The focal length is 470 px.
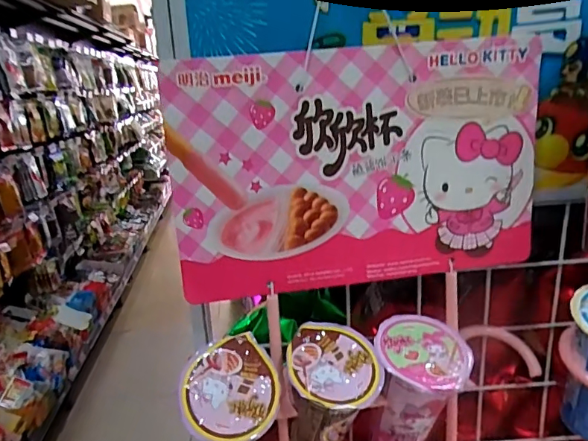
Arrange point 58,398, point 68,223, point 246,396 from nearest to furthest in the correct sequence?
point 246,396
point 58,398
point 68,223

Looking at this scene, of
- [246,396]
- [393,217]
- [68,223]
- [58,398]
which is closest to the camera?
[246,396]

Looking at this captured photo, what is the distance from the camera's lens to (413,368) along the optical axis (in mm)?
323

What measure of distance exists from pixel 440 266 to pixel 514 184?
0.250 feet

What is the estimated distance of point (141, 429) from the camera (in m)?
2.097

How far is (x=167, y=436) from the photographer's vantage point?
2.131 m

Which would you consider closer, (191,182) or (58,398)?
(191,182)

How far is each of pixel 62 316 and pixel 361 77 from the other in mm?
2605

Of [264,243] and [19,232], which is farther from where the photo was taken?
[19,232]

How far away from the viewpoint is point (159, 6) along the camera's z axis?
0.300 meters

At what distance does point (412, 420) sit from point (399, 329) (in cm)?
6.4

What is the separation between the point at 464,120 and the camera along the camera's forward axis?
32.7 cm

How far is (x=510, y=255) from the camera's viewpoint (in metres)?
0.355

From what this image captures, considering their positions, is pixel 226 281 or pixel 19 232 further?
pixel 19 232

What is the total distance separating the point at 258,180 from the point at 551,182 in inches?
8.68

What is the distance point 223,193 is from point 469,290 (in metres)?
0.239

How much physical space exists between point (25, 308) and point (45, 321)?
12.6 cm

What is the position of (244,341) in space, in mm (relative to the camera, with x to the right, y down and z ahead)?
(-34, 81, 313)

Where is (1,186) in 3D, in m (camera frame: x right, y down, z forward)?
(-1.220, -0.142, 1.889)

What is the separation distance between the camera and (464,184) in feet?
1.100

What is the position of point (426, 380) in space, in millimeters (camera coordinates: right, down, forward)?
(87, 105, 317)

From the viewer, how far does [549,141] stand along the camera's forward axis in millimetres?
354

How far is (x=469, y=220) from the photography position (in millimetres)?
343
